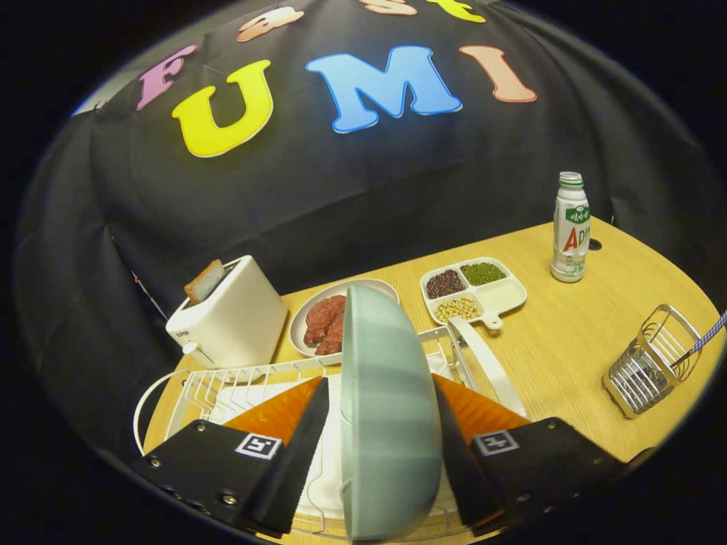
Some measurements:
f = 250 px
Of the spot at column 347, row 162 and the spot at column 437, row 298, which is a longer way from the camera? spot at column 347, row 162
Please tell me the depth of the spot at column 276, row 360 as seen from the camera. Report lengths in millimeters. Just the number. 378
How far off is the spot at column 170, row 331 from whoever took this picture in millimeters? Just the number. 272
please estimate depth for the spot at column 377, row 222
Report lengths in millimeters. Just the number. 627
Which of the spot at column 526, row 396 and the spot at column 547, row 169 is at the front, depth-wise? spot at column 526, row 396
